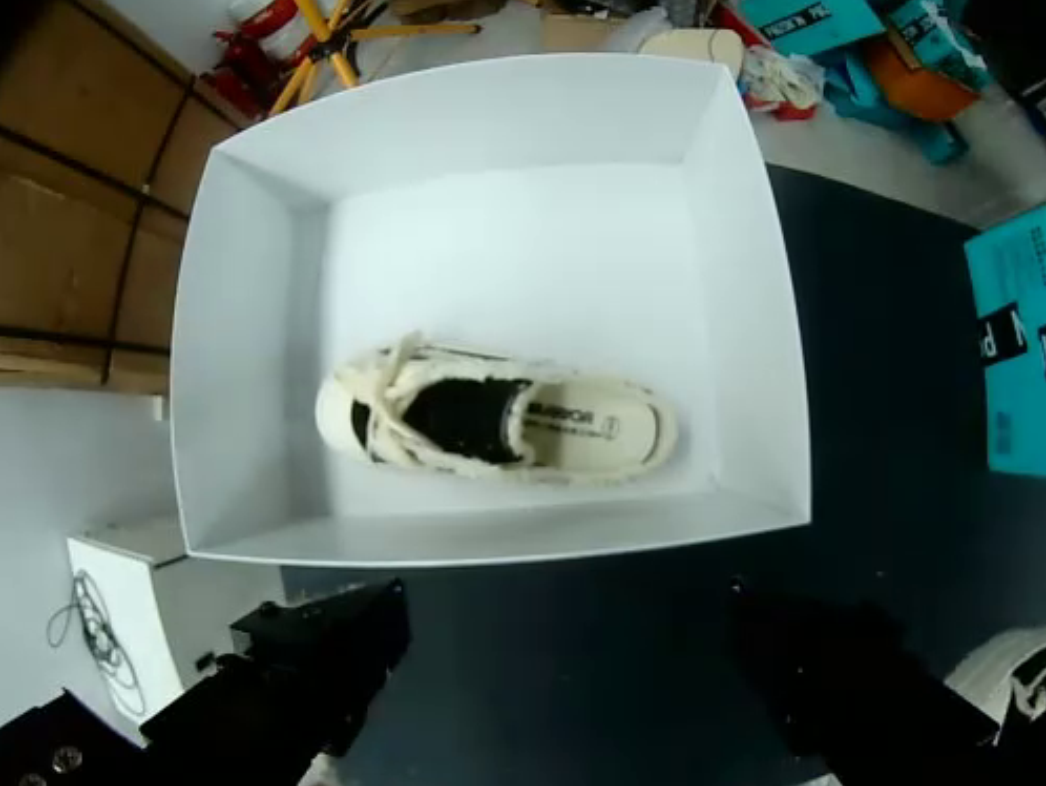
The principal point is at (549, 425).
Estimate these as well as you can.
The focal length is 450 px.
### quick one: x, y, z of the shoe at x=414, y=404 from the camera in cm? axes x right, y forward, z up.
(-10.0, 28.6, 1.8)

### Identify the white shoebox and give its position relative to the camera as x, y, z in cm, using the axes x right, y forward, z up.
(0.3, 34.0, 18.7)

